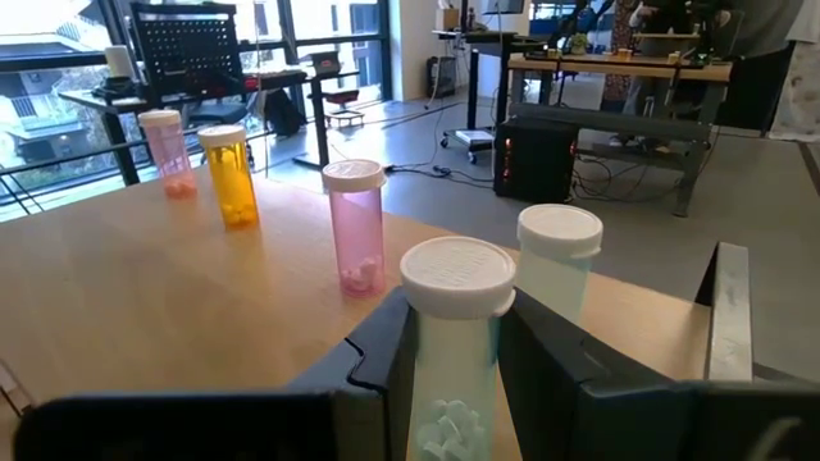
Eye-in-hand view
the pink bottle located at (354, 177) real width = 2 cm
the white cap located at (456, 268) distance from viewpoint = 9 cm
the pink bottle located at (354, 177) depth from viewpoint = 18 cm
